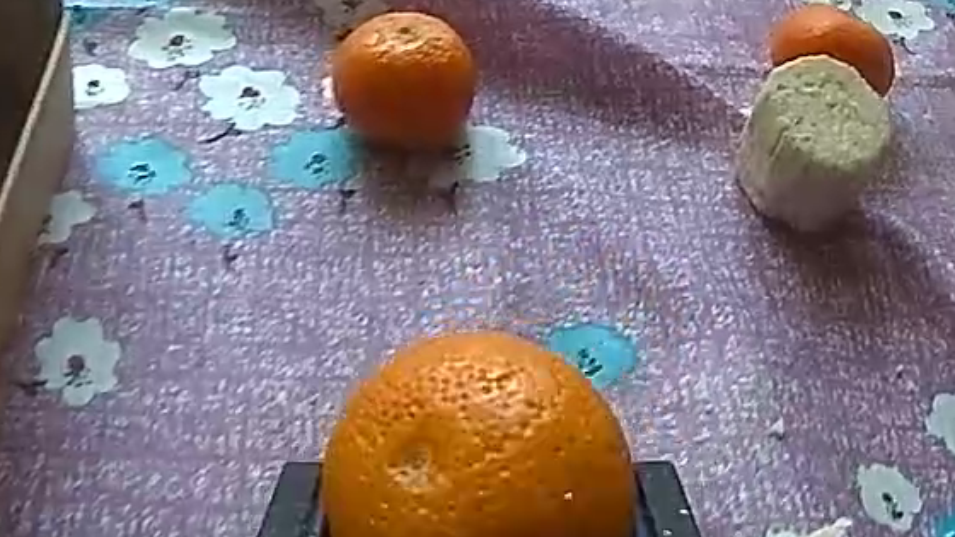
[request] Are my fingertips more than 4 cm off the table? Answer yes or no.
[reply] Yes
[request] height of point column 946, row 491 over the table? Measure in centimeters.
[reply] 0.0 cm
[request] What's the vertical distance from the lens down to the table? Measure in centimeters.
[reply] 17.7 cm
